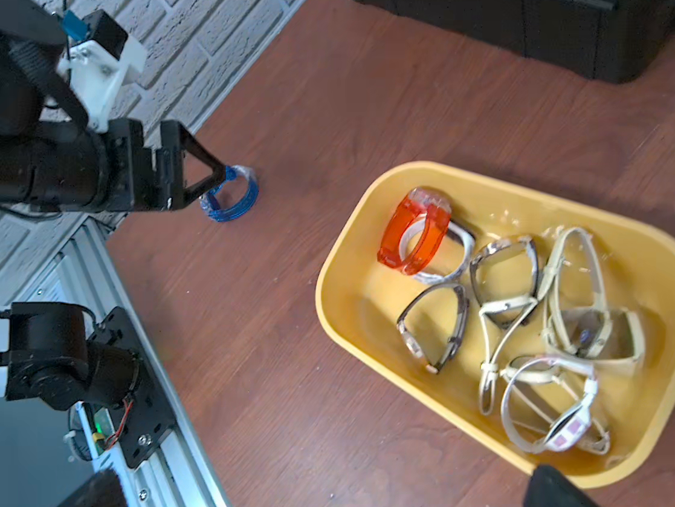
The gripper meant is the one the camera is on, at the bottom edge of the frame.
- What's the distance from the claw tips to the storage box @ (655, 280), in cm?
- ~28.4 cm
